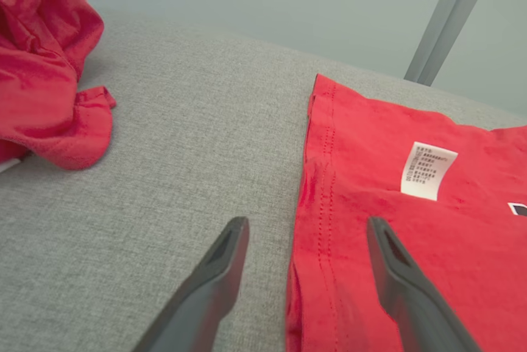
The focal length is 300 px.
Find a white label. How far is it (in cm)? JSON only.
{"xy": [429, 160], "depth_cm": 17.2}
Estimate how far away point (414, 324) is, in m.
0.07
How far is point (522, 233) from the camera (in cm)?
17.0
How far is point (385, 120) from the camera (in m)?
0.24
